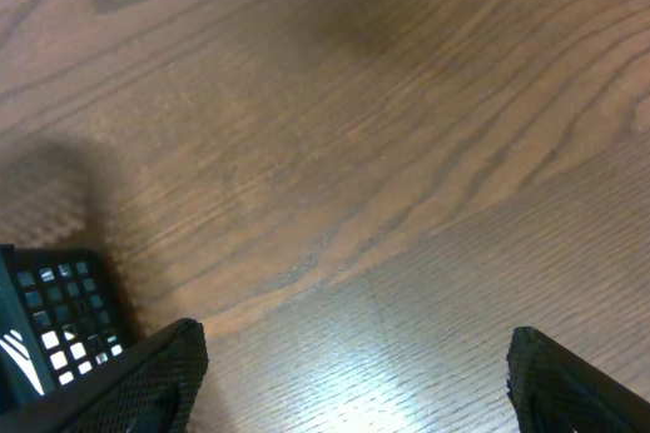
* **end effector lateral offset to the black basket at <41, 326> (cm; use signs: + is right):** -17.1
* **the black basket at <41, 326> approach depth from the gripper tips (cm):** 9.9
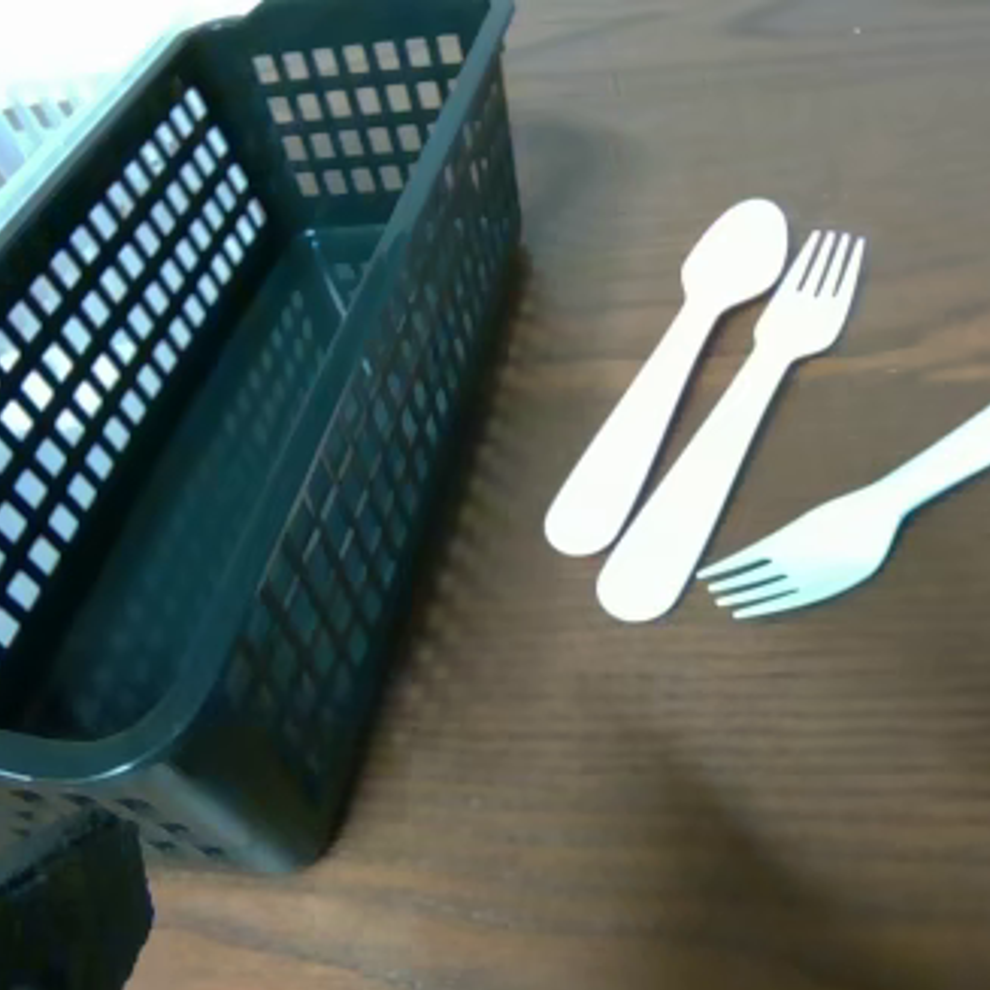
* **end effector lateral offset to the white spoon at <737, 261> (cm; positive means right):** +4.8
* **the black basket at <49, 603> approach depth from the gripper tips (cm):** 18.0
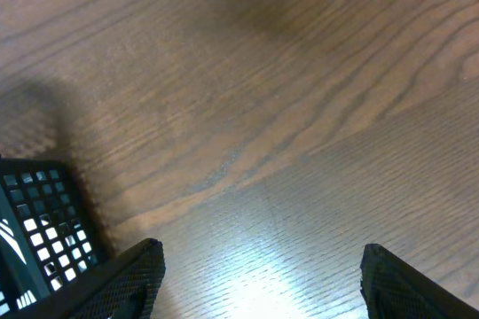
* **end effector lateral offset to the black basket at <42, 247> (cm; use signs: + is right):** -16.5
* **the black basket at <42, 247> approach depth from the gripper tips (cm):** 9.4
